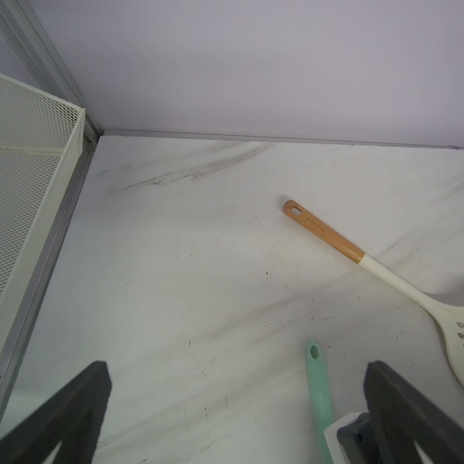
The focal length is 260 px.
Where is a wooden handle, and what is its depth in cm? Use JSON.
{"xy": [294, 210], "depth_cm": 38.4}
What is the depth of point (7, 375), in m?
0.31
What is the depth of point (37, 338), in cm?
32.8
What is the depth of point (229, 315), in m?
0.34
